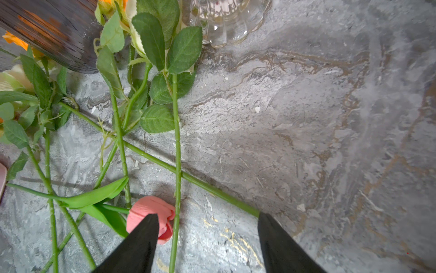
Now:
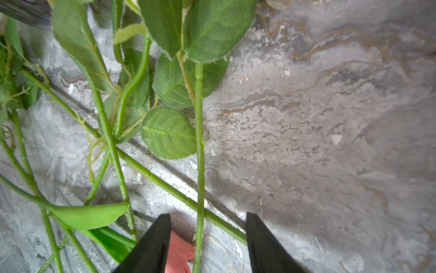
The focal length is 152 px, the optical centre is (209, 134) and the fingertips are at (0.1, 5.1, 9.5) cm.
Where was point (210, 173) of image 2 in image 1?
[186, 148]
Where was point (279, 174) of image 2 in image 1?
[229, 138]
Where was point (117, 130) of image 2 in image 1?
[124, 125]
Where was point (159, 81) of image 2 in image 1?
[153, 90]
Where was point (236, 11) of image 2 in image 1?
[191, 48]
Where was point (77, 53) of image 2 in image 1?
[106, 76]
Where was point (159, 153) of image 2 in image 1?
[151, 130]
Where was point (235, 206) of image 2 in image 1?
[204, 168]
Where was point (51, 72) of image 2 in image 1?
[80, 101]
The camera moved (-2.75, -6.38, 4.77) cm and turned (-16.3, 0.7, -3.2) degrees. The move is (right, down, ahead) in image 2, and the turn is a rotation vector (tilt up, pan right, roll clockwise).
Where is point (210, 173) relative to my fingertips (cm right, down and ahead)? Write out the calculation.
Same point in image 1: (186, 148)
Lens distortion: small
Corrected for the turn = (186, 148) rotated by (16.3, -0.7, 3.2) degrees = (184, 103)
Shift in y = 103 - 173 = -70 px
Pixels from centre = 103 - 134 = -31 px
Depth = (focal length × move down - pixels from centre × move ahead) / shift = (152 × (-6.38) - (-31) × 4.77) / (-70) = (-969.76 - (-147.87)) / (-70) = -821.89 / (-70) = 11.7 cm
Right of the camera ≈ 0.1 cm
Down from the camera ≈ 2.8 cm
From the fingertips = (right, down, depth) - fingertips = (0.1, 2.8, 11.7) - (0.1, 5.1, 9.5) = (0.0, -2.3, 2.2) cm
Between the fingers? no
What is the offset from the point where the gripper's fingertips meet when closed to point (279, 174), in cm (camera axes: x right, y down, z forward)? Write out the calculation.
Same point in image 1: (229, 138)
Lens distortion: small
Corrected for the turn = (229, 138) rotated by (16.3, -0.7, 3.2) degrees = (229, 95)
Shift in y = 95 - 174 = -79 px
Pixels from centre = 95 - 134 = -39 px
Depth = (focal length × move down - pixels from centre × move ahead) / shift = (152 × (-6.38) - (-39) × 4.77) / (-79) = (-969.76 - (-186.03)) / (-79) = -783.73 / (-79) = 9.9 cm
Right of the camera ≈ 4.6 cm
Down from the camera ≈ 2.4 cm
From the fingertips = (right, down, depth) - fingertips = (4.6, 2.4, 9.9) - (0.1, 5.1, 9.5) = (4.5, -2.7, 0.4) cm
Between the fingers? no
